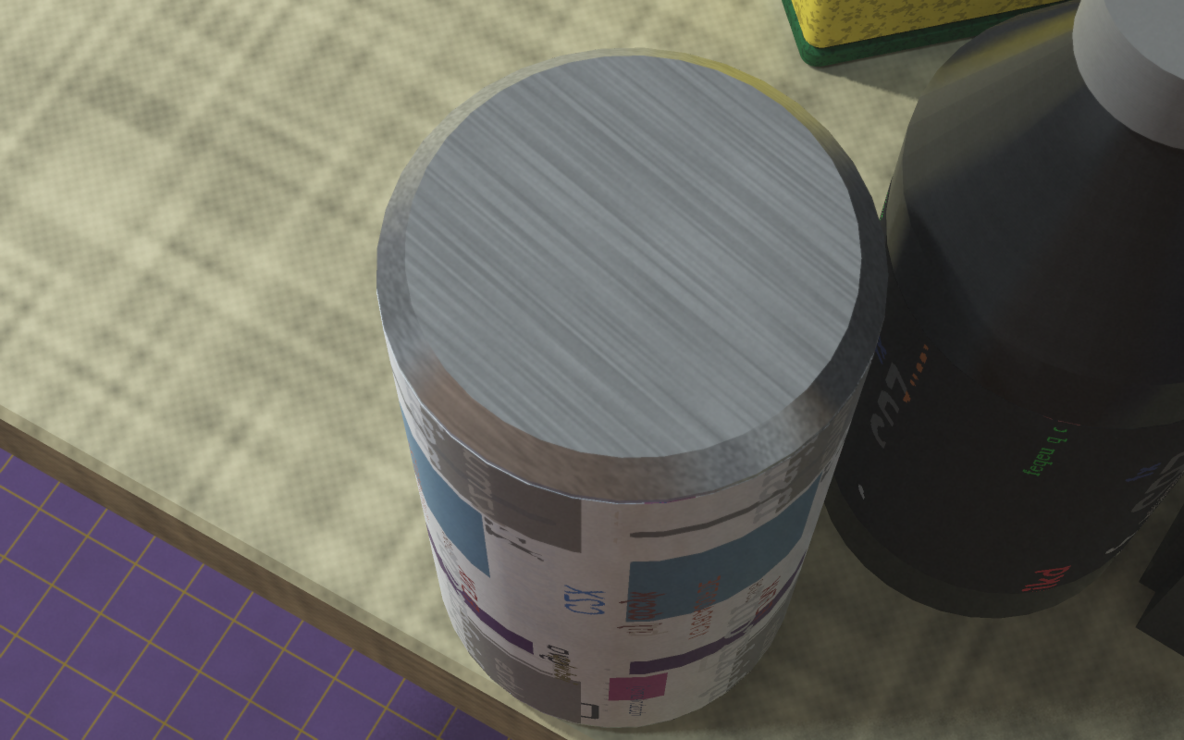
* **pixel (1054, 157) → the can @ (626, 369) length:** 0.06 m
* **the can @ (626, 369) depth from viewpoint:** 0.23 m
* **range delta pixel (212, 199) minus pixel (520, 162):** 0.14 m
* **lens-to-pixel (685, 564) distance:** 0.25 m
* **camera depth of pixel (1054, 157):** 0.24 m
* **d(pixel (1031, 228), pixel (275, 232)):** 0.18 m
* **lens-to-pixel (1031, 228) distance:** 0.24 m
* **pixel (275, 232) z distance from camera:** 0.37 m
